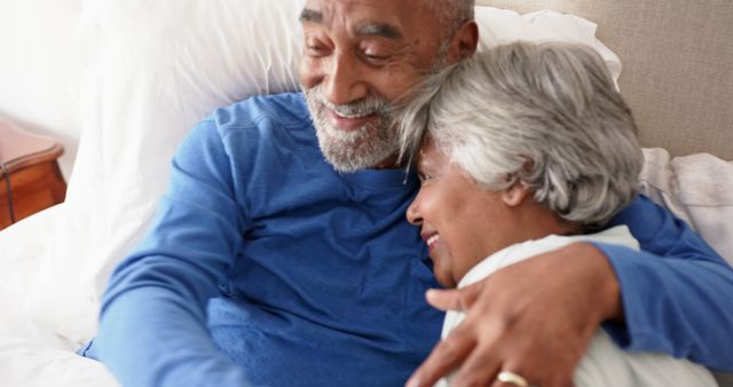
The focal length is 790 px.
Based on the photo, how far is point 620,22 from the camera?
5.23ft

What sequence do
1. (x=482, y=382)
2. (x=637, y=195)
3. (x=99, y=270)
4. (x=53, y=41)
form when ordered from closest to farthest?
1. (x=482, y=382)
2. (x=637, y=195)
3. (x=99, y=270)
4. (x=53, y=41)

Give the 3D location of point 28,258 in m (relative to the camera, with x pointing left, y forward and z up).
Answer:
(0.71, 1.67, -0.14)

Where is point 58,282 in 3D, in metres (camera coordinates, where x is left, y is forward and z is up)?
(0.59, 1.53, -0.17)

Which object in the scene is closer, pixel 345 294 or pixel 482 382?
pixel 482 382

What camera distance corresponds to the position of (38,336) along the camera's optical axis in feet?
4.99

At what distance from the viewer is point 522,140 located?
41.9 inches

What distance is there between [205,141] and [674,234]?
737 mm

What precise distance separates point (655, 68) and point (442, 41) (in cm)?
55

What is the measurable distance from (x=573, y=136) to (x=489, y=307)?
0.29m

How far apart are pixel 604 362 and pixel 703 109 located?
86cm

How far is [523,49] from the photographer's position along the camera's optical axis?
1.14 m

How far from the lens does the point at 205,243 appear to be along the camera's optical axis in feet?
3.73

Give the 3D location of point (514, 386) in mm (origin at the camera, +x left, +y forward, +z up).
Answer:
(-159, 852, -207)

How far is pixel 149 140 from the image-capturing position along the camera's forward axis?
1.51m

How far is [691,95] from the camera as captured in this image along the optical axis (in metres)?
1.58

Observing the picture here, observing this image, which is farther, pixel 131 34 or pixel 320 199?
pixel 131 34

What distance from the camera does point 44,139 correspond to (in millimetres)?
2156

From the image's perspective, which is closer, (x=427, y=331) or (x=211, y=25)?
(x=427, y=331)

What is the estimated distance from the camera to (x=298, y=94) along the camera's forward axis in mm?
1419

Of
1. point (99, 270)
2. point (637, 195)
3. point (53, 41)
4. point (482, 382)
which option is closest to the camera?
point (482, 382)

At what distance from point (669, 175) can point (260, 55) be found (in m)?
0.78

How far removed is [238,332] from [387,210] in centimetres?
31
